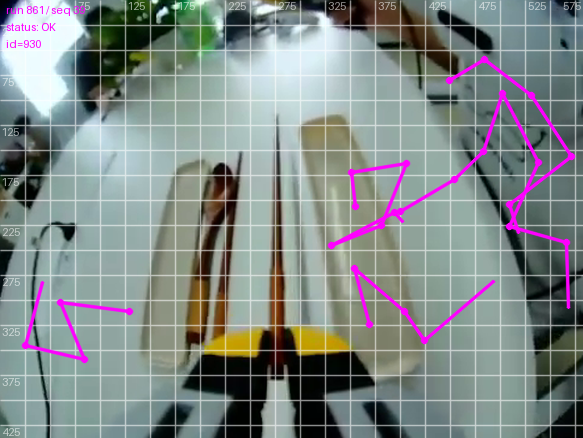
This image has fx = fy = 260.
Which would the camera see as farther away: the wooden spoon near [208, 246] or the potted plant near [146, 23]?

the potted plant

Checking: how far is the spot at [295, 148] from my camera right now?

27.1 cm

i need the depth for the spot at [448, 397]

11.2 cm

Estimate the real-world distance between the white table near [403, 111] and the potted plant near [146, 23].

83.8 cm

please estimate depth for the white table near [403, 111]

26.1 cm

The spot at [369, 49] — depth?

37.5 cm

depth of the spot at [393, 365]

13.8 cm

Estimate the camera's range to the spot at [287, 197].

23.7 cm

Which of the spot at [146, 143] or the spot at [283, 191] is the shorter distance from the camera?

the spot at [283, 191]

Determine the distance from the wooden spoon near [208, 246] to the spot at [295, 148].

13.9 cm

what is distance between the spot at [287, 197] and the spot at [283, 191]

0.9 cm

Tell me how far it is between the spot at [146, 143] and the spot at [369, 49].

45.4 cm

